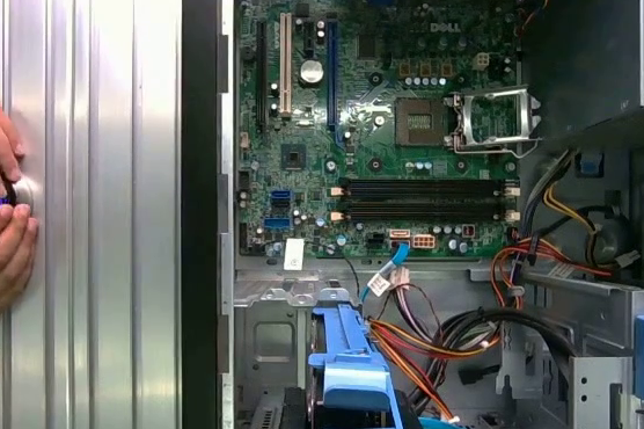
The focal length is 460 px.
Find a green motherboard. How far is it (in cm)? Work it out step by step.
Location: (346, 79)
Edge pixels: (375, 255), (378, 5)
Size in the image = sqrt((378 - 375)**2 + (255 - 5)**2) = 250 px
Real size ~ 21.9 cm
Depth = focal length * real size / size in the image = 460 * 21.9 / 250 = 40.3 cm
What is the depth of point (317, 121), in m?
0.400
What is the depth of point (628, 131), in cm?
32.6
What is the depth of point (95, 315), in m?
0.417
